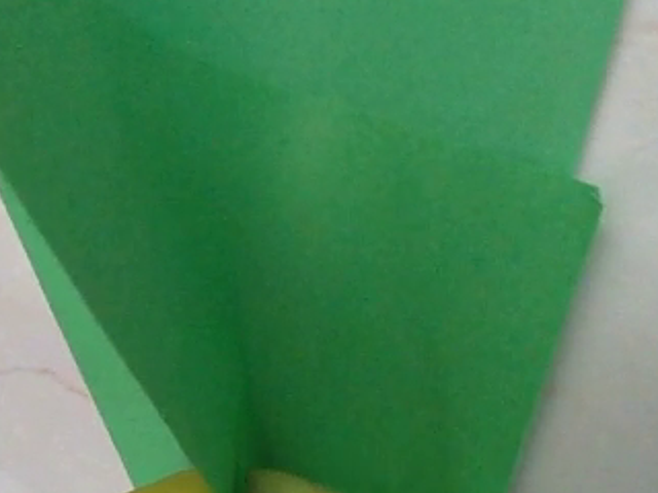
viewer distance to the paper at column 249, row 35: 9.3 cm
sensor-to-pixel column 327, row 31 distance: 8.9 cm
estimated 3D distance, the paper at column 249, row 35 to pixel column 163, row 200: 2.3 cm
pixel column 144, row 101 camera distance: 9.8 cm
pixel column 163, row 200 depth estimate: 10.0 cm
